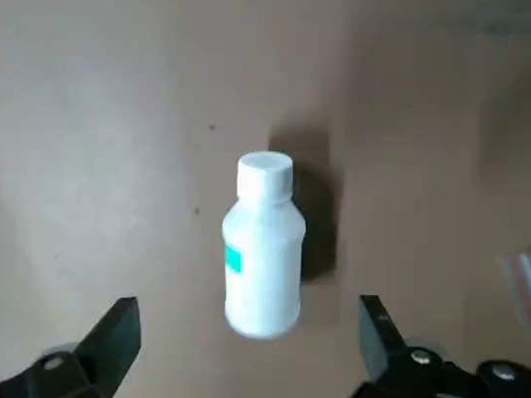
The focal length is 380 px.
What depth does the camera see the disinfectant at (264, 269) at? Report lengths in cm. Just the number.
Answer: 20.0
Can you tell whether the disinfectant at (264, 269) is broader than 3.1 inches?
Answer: nope
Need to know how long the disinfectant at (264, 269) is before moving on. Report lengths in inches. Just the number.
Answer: 4.2
